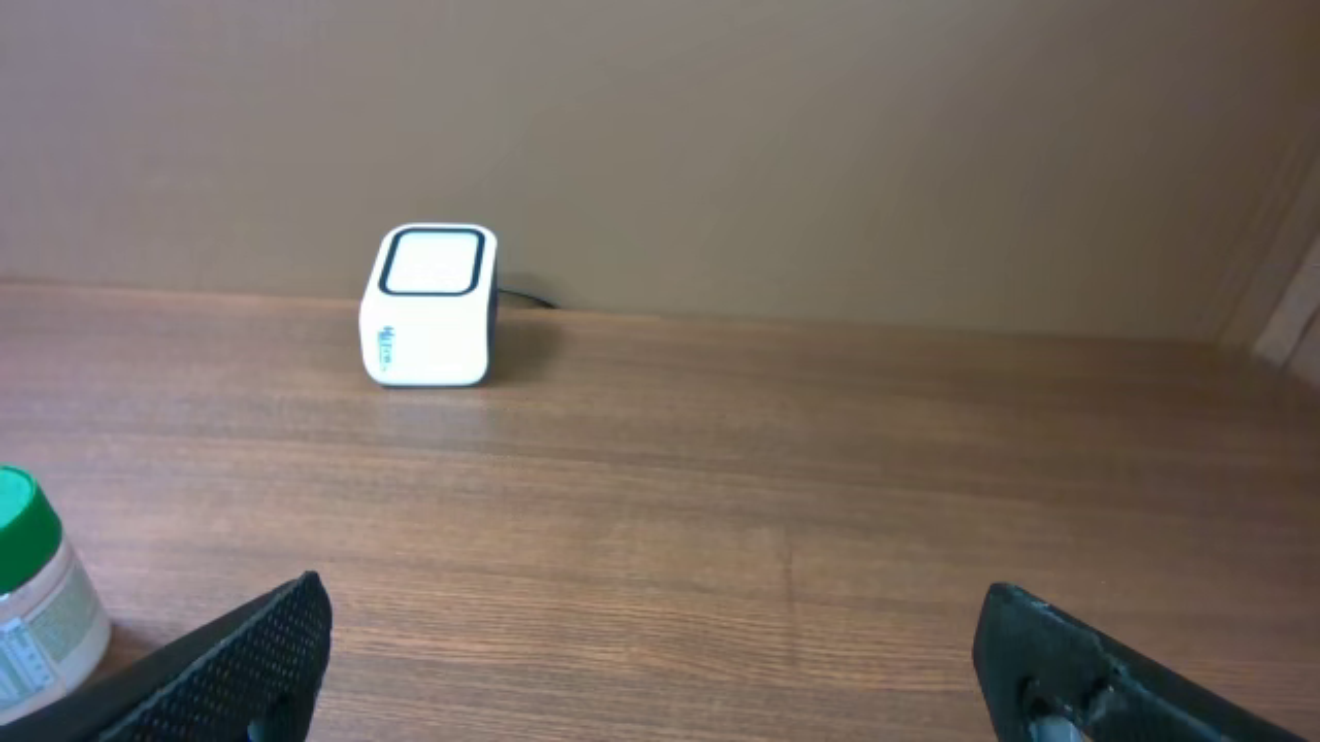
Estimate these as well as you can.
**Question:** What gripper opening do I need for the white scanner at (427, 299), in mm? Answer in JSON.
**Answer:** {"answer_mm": 94}

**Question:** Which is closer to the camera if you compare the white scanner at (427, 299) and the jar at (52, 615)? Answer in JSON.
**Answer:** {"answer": "jar"}

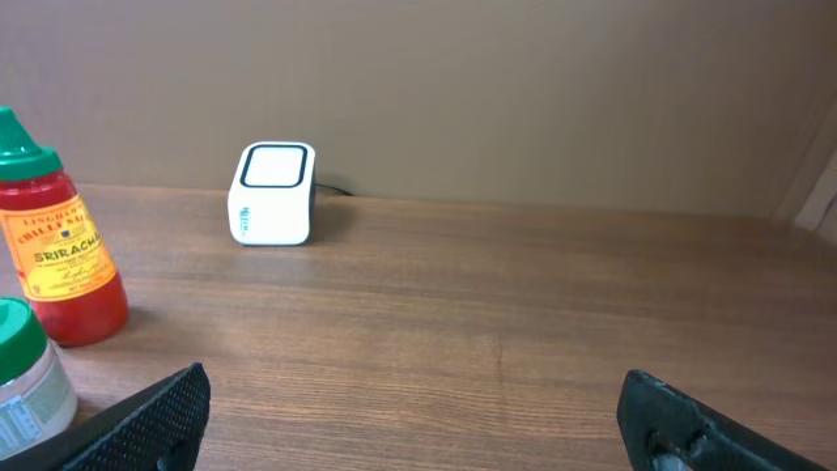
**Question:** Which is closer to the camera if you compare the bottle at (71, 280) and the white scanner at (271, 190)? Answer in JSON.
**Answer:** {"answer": "bottle"}

